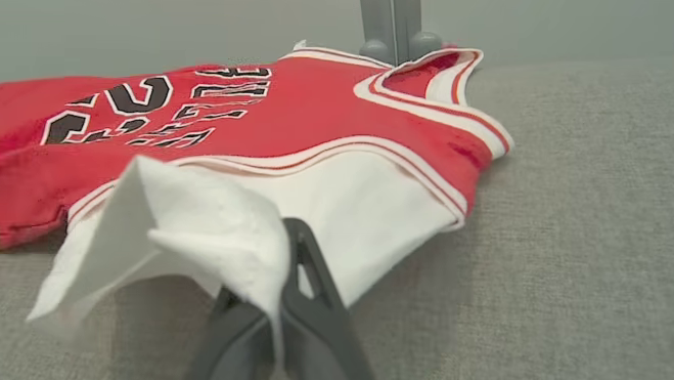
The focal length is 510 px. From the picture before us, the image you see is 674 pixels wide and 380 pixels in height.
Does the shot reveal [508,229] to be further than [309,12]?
No

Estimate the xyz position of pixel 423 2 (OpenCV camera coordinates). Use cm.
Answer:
(10.2, -22.4, 63.1)

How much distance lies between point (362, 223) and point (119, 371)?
113 mm

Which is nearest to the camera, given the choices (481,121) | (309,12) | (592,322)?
(592,322)

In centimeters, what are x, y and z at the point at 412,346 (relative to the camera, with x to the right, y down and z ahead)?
(2.6, 5.5, 18.3)

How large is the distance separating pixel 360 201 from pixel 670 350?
0.107 meters

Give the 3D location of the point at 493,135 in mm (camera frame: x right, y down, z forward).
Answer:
(70, -25, 246)

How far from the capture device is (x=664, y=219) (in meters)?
0.213

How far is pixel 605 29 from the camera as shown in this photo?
0.606m

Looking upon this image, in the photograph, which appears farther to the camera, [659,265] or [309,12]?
[309,12]

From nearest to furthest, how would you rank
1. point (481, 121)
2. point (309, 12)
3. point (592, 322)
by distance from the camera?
point (592, 322) < point (481, 121) < point (309, 12)

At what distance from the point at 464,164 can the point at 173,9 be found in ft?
1.855

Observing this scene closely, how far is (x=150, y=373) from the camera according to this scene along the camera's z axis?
0.185 meters

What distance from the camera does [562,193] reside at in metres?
0.230

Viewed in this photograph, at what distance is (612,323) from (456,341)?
0.050 meters

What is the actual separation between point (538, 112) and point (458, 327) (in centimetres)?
14.0

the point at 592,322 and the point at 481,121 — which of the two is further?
the point at 481,121

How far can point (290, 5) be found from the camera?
644 millimetres

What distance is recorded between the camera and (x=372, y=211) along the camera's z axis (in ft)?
0.551

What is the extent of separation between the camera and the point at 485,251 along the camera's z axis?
0.211 m

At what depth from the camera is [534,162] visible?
0.247 metres

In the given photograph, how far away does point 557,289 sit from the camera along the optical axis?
194 millimetres

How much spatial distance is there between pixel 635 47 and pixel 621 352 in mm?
537
